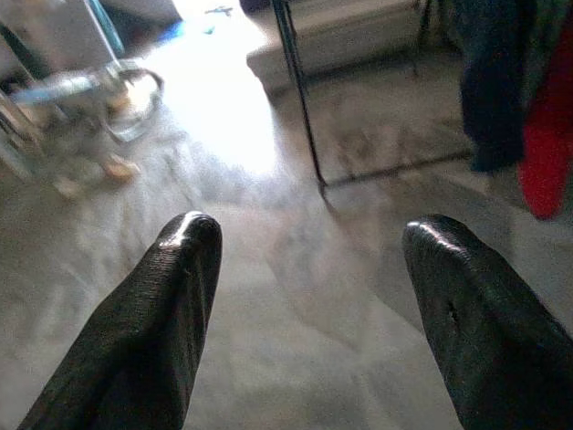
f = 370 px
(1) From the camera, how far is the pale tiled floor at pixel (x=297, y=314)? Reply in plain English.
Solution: 84.7 centimeters from the camera.
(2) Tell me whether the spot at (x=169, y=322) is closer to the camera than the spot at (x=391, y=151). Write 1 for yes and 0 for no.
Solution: 1
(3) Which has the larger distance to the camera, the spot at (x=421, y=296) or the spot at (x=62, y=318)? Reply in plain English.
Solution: the spot at (x=62, y=318)
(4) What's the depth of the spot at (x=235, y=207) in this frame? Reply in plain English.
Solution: About 114.2 centimeters from the camera.
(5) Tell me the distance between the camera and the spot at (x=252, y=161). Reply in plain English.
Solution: Somewhere near 128.9 centimeters.
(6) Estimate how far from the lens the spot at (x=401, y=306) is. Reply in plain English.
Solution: I'd say 80.2 centimeters.
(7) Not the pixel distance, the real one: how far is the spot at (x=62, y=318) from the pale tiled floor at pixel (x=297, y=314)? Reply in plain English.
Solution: About 65.1 centimeters apart.
